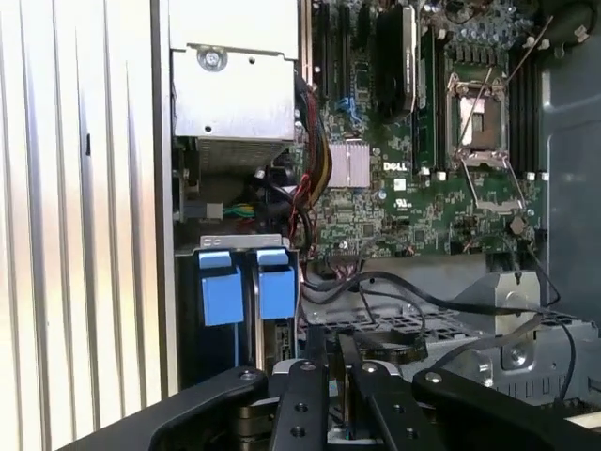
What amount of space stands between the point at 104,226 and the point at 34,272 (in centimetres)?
6.7

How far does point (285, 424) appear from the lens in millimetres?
78

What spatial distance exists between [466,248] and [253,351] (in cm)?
28.0

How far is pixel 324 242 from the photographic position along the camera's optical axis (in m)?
0.359

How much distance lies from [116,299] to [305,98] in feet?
0.783

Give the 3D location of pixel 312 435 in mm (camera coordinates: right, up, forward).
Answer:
(2, -41, 74)

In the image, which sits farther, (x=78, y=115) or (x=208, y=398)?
(x=78, y=115)

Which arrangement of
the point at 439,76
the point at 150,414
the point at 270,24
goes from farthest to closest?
the point at 439,76 → the point at 270,24 → the point at 150,414

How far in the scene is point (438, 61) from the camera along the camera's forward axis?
0.378 meters

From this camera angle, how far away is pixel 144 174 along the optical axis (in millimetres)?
340

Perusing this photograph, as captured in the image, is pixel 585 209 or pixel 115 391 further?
pixel 585 209

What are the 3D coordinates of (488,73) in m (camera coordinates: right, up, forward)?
(0.207, 0.171, 0.403)

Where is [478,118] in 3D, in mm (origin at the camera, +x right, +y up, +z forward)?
(194, 122, 402)

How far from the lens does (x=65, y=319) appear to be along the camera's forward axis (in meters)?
0.318

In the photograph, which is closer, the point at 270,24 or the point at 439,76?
the point at 270,24

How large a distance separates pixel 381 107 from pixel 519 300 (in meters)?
0.209

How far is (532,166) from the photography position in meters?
0.417

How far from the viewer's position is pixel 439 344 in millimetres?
303

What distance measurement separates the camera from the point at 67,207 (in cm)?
31.9

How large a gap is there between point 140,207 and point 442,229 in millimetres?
305

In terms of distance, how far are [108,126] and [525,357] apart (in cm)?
42.5

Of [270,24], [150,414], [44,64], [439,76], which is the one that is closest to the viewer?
[150,414]

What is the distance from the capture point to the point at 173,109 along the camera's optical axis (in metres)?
0.185
